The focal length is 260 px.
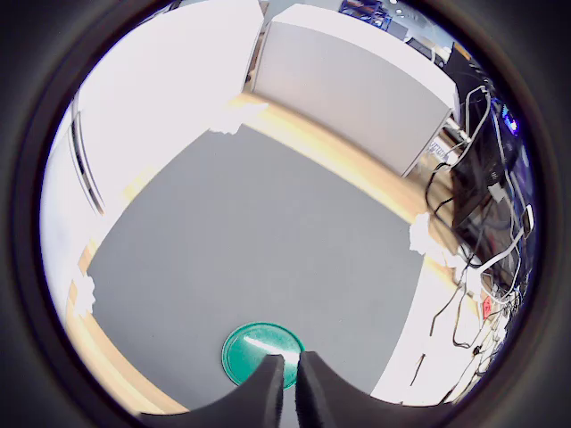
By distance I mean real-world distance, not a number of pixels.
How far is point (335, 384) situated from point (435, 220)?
41.9 centimetres

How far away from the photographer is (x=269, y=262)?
278 millimetres

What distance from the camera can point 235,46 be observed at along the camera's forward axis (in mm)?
294

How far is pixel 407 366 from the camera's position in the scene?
0.766 feet

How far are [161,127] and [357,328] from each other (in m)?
0.369

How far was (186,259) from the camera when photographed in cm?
25.7

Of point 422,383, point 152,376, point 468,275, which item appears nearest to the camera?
point 152,376

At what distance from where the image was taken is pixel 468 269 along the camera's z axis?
321mm

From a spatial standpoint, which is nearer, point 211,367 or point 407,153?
point 211,367

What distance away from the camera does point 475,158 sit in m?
0.333

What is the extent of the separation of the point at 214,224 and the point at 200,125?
190 millimetres

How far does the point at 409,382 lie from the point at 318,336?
0.577ft

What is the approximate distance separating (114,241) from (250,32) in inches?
15.36

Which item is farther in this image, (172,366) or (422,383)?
(422,383)

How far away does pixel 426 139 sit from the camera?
1.048 ft

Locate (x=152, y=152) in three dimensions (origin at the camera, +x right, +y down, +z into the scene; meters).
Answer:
(-0.200, -0.100, 0.302)

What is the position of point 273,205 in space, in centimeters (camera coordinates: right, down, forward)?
(-1.8, -1.9, 31.6)

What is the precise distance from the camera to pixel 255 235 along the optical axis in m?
0.291

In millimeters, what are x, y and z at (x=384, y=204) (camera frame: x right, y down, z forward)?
(145, -25, 361)

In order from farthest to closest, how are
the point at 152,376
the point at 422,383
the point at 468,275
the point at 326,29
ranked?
the point at 468,275
the point at 326,29
the point at 422,383
the point at 152,376

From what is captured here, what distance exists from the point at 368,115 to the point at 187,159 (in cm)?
28.7

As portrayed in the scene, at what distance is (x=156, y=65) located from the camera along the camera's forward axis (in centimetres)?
18.4

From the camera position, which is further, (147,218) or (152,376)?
(147,218)
